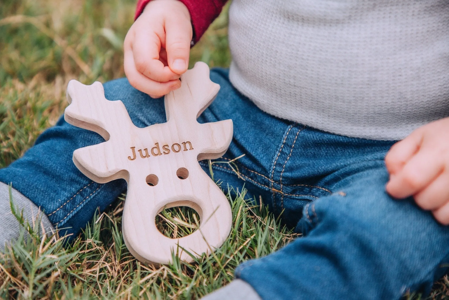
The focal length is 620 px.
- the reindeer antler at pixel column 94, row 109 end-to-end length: 4.8 centimetres
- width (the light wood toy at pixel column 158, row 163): 9.5 centimetres
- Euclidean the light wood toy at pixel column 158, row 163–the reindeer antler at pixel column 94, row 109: 5.8 centimetres
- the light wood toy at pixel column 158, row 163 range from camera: 41.1 centimetres
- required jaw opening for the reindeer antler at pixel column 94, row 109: 2.9 centimetres
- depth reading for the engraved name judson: 41.5 centimetres
